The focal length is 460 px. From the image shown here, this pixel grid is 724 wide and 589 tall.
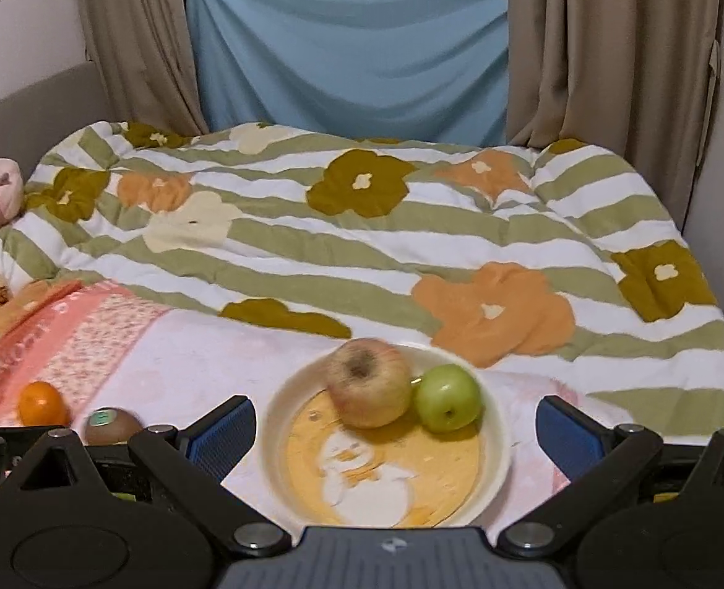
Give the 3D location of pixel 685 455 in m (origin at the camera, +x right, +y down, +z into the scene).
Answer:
(0.067, 0.034, 0.075)

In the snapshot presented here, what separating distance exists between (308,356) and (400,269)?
16.79 inches

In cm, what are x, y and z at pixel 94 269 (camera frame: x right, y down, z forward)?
(-63.7, -5.7, 96.7)

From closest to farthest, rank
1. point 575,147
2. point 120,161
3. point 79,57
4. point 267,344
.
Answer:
1. point 267,344
2. point 575,147
3. point 120,161
4. point 79,57

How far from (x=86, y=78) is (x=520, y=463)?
6.041 ft

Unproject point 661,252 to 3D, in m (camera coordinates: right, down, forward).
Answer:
(0.609, -0.086, 0.802)

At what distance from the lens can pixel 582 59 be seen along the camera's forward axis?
972 millimetres

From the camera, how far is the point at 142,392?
42.9 centimetres

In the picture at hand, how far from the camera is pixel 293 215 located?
3.350 ft

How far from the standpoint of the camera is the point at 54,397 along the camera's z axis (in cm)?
38.0

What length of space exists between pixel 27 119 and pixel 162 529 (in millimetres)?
1652

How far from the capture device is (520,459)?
0.347 meters

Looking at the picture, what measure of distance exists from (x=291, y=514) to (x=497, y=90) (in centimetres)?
144.0

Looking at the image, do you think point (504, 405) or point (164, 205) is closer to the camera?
point (504, 405)

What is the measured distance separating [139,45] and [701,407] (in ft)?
6.226

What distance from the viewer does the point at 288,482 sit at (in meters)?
0.341

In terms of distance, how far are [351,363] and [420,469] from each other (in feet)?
0.330

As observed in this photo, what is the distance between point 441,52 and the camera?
1341mm

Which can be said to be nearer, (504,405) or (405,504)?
(405,504)

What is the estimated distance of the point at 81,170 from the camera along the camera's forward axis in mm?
1184

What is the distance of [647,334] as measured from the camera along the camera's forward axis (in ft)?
2.174

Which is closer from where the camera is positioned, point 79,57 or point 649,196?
point 649,196

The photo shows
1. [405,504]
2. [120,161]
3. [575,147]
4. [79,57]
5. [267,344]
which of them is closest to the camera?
[405,504]
